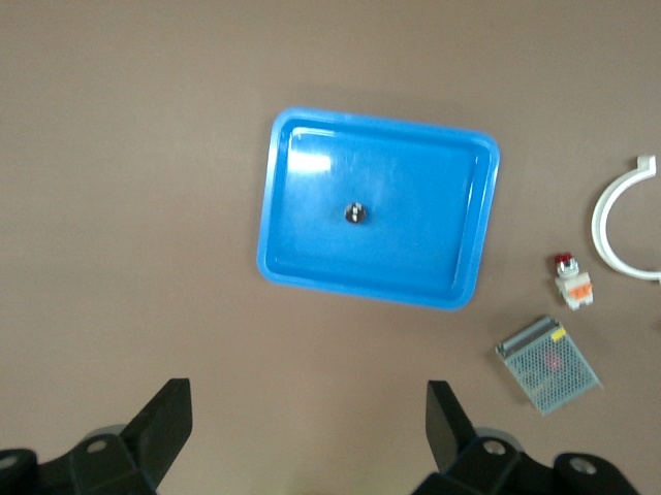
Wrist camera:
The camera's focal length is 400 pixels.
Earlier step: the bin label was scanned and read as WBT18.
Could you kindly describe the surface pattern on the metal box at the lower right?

A grid of small holes

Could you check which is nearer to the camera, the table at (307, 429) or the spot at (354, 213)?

spot at (354, 213)

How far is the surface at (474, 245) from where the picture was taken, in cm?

59.0

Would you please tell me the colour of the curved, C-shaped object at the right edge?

The curved object is white.

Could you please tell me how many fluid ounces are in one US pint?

16 US fluid ounces

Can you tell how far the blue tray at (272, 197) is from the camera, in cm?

59.5

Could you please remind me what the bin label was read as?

WBT18

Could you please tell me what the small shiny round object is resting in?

The small shiny round object is resting in the tray.

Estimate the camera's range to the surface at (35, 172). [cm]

64.0

